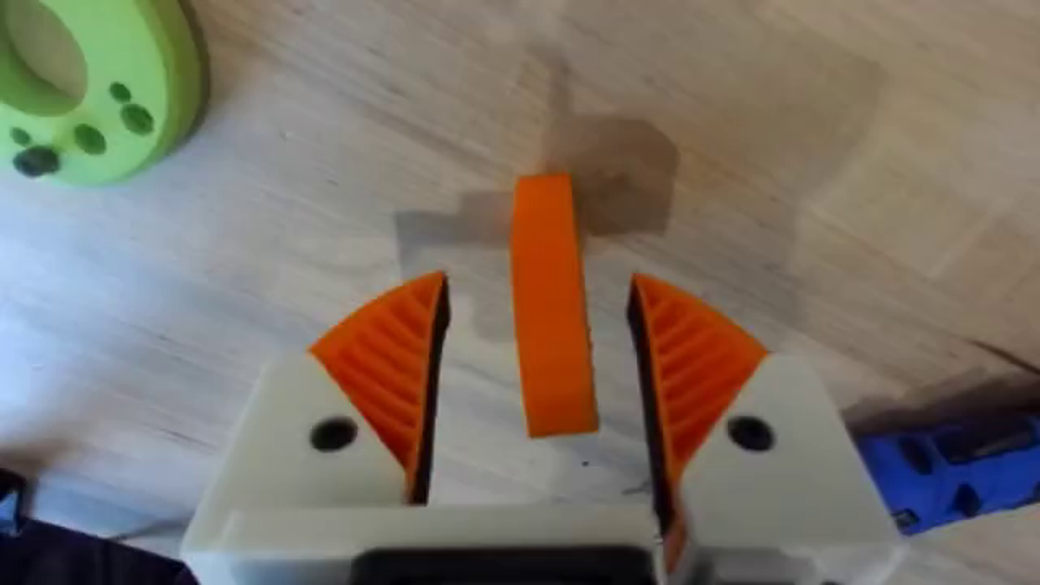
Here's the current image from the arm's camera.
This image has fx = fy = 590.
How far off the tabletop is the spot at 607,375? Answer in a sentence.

It's 0.0 inches up.

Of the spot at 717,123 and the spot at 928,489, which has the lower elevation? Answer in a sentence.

It's the spot at 717,123.

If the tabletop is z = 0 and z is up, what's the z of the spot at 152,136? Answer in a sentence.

Its height is 0.8 inches.

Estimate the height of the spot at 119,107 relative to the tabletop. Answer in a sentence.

Its height is 0.8 inches.

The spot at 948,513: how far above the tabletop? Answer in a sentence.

Its height is 1.5 inches.

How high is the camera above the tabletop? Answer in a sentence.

It's 7.8 inches up.

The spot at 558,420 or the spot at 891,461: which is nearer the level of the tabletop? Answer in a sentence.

The spot at 891,461 is lower.

